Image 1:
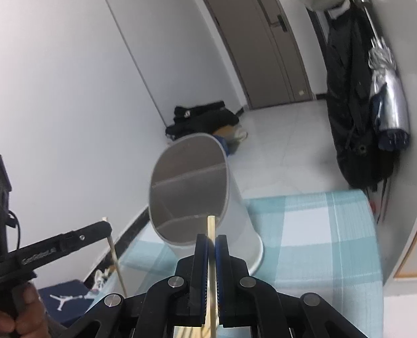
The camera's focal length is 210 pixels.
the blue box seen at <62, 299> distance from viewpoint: 603 millimeters
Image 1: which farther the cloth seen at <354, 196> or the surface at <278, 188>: the surface at <278, 188>
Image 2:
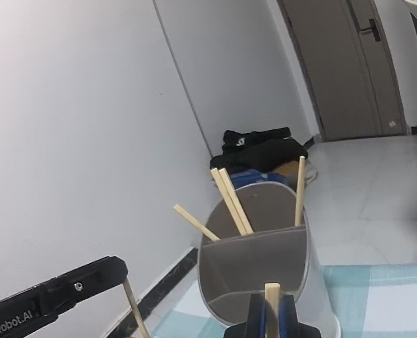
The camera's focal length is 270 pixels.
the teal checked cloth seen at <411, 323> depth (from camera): 192 millimeters
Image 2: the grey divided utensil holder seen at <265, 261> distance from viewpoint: 234 millimeters
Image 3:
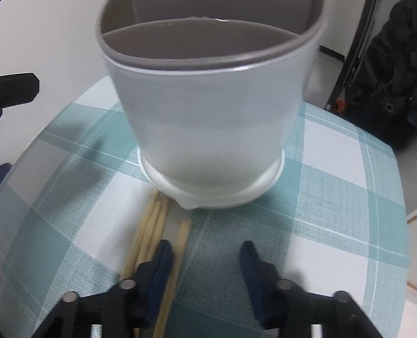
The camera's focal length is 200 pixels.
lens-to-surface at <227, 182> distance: 114 millimeters
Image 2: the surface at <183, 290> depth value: 1155 millimeters
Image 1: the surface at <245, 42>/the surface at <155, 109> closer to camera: the surface at <155, 109>
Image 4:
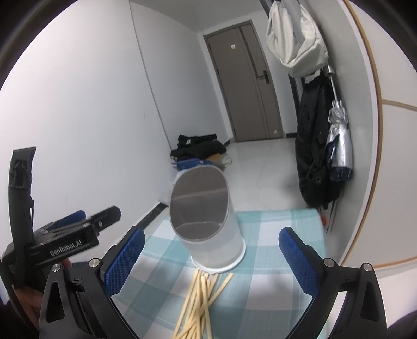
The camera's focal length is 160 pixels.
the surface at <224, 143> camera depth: 2554 millimeters
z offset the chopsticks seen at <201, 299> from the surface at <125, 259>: 148 millimeters
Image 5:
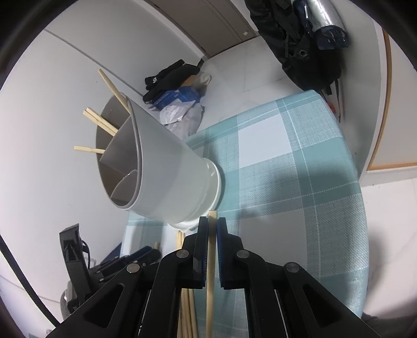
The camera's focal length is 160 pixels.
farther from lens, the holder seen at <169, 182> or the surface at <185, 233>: the surface at <185, 233>
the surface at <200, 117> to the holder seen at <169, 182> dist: 1110 millimeters
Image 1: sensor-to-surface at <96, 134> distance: 1025 millimeters
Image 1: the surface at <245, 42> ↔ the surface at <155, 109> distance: 1525 millimeters
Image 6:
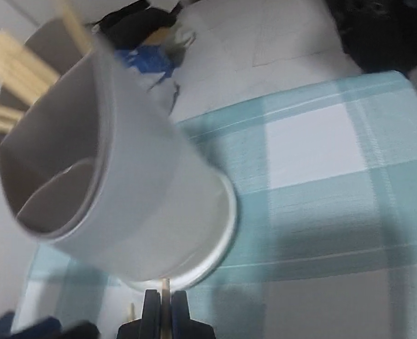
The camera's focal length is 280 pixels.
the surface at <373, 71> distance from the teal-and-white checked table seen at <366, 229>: 358 millimeters
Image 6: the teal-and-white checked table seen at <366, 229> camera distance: 151 millimeters
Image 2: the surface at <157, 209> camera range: 1251 millimeters
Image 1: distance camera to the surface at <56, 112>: 820 millimeters
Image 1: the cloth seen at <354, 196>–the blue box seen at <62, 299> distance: 1089 millimeters
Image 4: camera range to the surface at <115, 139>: 973 millimeters
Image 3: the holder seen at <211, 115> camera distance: 72 millimeters
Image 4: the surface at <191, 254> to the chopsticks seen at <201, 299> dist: 89 millimeters
